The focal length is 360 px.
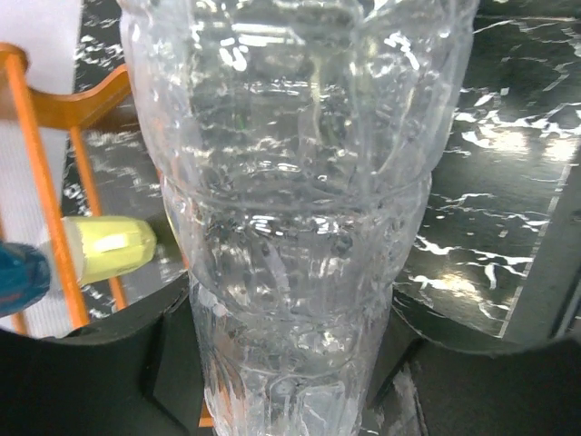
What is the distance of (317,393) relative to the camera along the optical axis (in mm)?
94

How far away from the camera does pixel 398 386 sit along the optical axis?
0.084 m

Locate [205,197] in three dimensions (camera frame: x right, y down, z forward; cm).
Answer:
(-1.9, -0.5, 7.8)

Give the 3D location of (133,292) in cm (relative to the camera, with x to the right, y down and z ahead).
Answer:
(-24.7, 11.2, 55.0)

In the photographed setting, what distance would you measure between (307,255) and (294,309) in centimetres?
1.5

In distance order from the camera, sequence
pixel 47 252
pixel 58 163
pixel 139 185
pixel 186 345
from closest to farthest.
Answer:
1. pixel 186 345
2. pixel 47 252
3. pixel 139 185
4. pixel 58 163

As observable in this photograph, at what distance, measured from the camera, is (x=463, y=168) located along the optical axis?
0.324 metres

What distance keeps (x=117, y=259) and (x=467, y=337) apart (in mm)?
438

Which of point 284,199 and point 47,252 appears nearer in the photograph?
point 284,199

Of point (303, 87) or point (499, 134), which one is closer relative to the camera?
point (303, 87)

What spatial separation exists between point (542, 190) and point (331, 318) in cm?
29.7

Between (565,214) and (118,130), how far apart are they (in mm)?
576

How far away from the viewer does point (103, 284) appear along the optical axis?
57.9 centimetres

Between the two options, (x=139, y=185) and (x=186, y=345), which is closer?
(x=186, y=345)

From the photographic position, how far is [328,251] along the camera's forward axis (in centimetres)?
7.8

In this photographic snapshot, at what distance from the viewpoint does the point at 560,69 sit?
0.937 ft

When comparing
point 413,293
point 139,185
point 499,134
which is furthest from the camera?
point 139,185

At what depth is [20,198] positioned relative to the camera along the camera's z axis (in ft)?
1.514

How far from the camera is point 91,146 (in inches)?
22.81

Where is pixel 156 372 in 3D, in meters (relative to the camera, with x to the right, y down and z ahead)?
(-0.030, 0.033, 0.077)

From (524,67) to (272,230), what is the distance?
327 mm

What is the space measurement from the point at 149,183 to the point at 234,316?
0.481 metres

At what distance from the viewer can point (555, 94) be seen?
0.946ft
